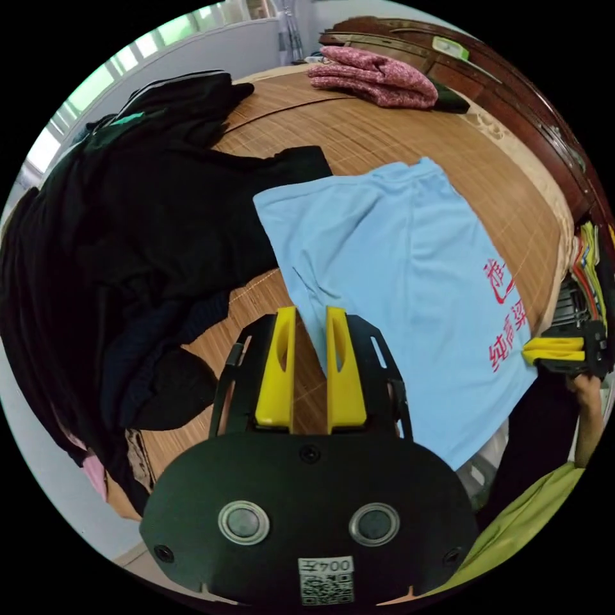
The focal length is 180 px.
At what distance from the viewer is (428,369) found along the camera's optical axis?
183mm

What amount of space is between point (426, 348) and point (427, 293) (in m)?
0.068

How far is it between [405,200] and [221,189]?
0.952 feet

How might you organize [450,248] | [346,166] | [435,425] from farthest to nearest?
[346,166]
[450,248]
[435,425]

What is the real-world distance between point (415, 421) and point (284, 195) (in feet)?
1.084

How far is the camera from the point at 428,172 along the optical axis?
0.679ft

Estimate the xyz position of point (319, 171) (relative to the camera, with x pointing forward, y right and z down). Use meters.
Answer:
(0.248, 0.017, -0.236)

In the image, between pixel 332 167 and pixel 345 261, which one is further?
pixel 332 167

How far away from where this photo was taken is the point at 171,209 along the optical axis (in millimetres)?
188

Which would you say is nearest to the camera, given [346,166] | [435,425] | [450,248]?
[435,425]

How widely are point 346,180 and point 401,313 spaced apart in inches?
8.09

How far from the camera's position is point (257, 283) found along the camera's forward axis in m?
0.243

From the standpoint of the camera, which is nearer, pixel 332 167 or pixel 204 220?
pixel 204 220

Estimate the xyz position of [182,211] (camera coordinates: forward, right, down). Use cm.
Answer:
(20.0, -18.5, -14.8)

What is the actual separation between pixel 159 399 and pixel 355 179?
1.454 feet

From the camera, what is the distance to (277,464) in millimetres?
43

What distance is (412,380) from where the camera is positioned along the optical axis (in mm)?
183

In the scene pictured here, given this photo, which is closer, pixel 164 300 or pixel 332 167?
pixel 164 300

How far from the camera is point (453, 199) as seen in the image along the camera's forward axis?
8.30 inches

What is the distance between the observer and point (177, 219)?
197 millimetres

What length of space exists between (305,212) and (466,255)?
0.243 meters

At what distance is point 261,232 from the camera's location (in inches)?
8.88

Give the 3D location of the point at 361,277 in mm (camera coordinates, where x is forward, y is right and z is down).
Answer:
(206, 62, -43)
